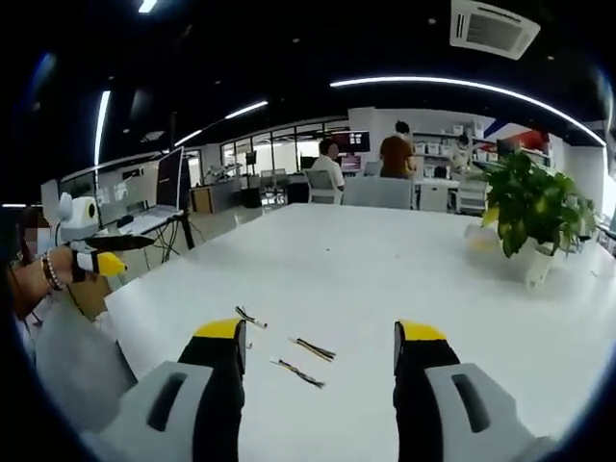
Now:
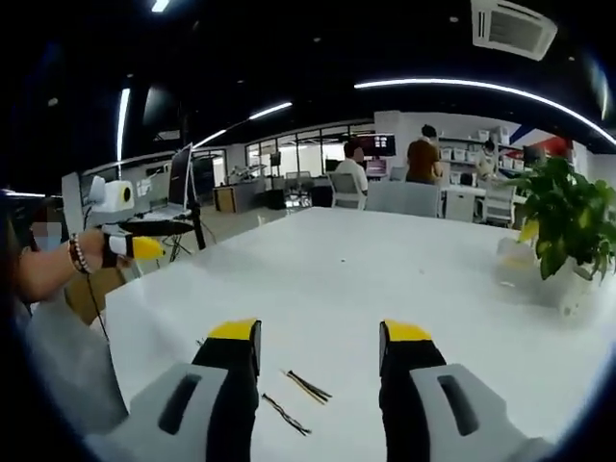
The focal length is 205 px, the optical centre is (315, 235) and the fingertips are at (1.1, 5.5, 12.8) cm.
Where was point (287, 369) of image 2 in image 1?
[296, 337]
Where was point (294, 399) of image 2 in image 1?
[305, 361]
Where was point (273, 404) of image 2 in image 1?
[288, 366]
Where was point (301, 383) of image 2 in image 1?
[310, 347]
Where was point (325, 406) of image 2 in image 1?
[332, 363]
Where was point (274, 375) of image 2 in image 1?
[285, 344]
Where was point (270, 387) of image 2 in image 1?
[283, 353]
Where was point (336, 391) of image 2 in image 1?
[338, 350]
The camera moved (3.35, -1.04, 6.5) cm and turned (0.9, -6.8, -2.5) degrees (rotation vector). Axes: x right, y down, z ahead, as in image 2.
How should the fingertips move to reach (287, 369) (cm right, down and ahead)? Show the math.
Match in image 1: (296, 337)
Lens distortion: large, but it has little effect on this depth
Corrected for the turn = (296, 337) rotated by (-0.9, 6.8, 2.5) degrees = (316, 340)
Parallax in x = 316 - 287 = 29 px
Pixels from centre = 316 - 315 = 1 px
Depth = (focal length * move right - pixels from centre * move ahead) / parallax = (205 * 3.35 - 1 * 6.5) / 29 = (686.75 - 6.5) / 29 = 680.25 / 29 = 23.5 cm
Right of the camera: about -3.8 cm
Down from the camera: about 18.4 cm
Offset = (right, down, depth) - fingertips = (-3.8, 18.4, 23.5) - (1.1, 5.5, 12.8) = (-4.9, 12.9, 10.7) cm
If I closed now, would that point be between the fingertips? no
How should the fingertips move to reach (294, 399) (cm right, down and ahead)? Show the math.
Match in image 1: (305, 361)
Lens distortion: too large to triangulate
Depth: about 18.8 cm
Right of the camera: about -2.6 cm
Down from the camera: about 20.0 cm
Offset = (right, down, depth) - fingertips = (-2.6, 20.0, 18.8) - (1.1, 5.5, 12.8) = (-3.7, 14.5, 6.0) cm
If I closed now, would that point be between the fingertips? no
